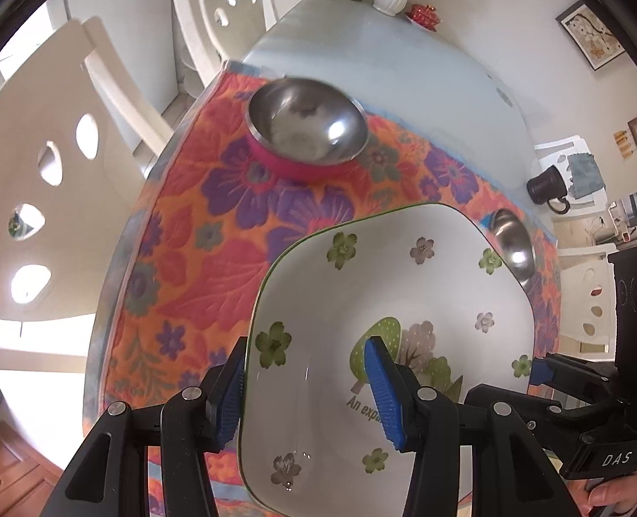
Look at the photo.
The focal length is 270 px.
Q: Camera-to-point (182, 144) range (centimetres)?
A: From the lens, point (182, 144) is about 23.5 centimetres away.
Q: Camera-to-point (273, 471) range (centimetres)?
A: From the lens, point (273, 471) is about 8.6 centimetres away.
Q: Camera-to-point (323, 492) range (centimetres)?
A: From the lens, point (323, 492) is about 9.2 centimetres away.
